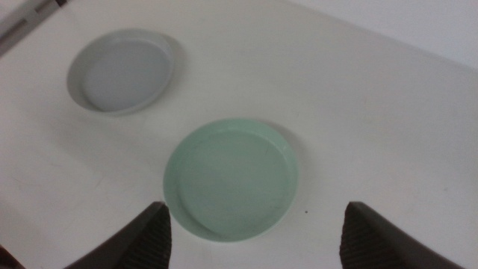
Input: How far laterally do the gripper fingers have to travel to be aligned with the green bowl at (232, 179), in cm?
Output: 1.5 left
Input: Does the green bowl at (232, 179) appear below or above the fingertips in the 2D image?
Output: above
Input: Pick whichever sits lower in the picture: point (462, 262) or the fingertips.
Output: point (462, 262)
